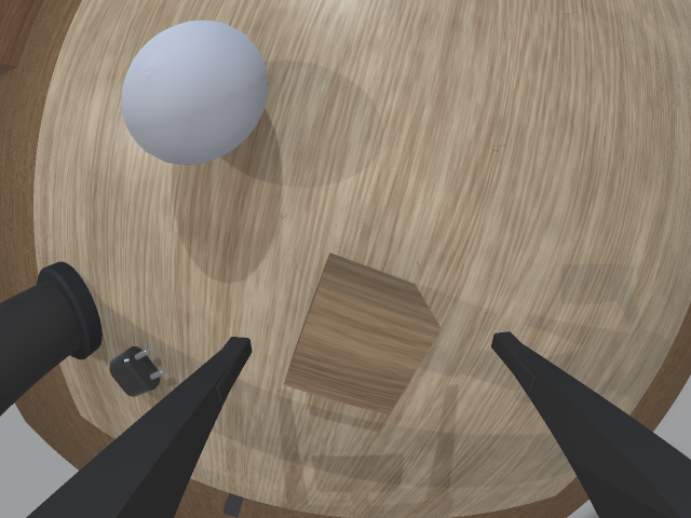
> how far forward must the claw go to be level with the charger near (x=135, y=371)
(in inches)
1.3 in
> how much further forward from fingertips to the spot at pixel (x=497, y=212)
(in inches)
1.9 in
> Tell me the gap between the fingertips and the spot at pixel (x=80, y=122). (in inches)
10.0 in
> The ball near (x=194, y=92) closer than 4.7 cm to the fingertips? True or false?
false
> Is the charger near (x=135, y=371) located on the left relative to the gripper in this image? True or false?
true
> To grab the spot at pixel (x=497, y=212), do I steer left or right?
right
